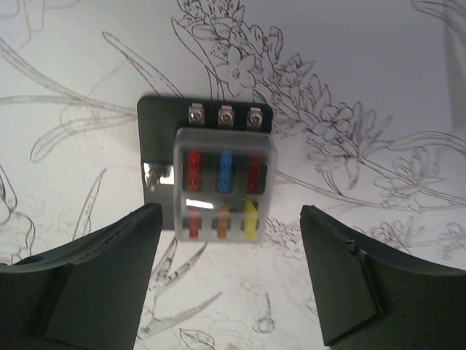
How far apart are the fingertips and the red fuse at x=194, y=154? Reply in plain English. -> Estimated at 3.4 cm.
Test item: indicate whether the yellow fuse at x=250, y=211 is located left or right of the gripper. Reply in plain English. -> Going by the photo, right.
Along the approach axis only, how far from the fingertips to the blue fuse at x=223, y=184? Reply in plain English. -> I'd say 0.6 cm.
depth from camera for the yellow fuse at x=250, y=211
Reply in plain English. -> 15.1 cm from the camera.
